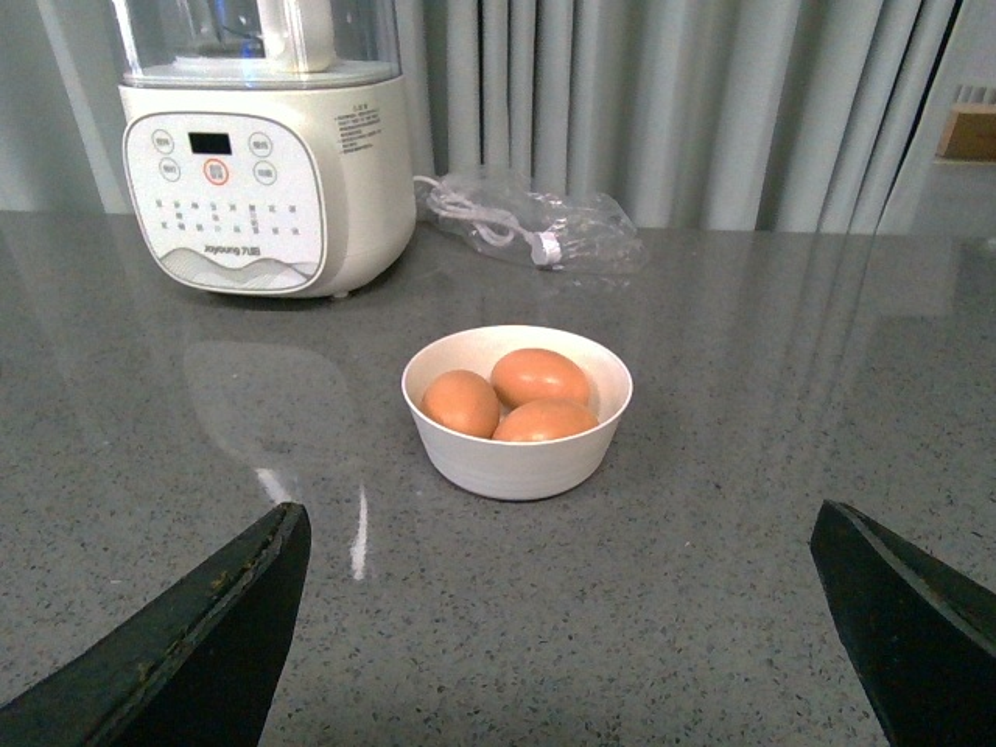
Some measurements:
Is the separation between the white countertop kitchen appliance and the tool tip below 20 cm? Answer yes or no.

No.

Give the straight-line distance between the round white bowl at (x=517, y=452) and the tool tip. (Unit: cm)

17.6

How far from the camera would you say the uppermost egg is? (Unit: cm)

34.1

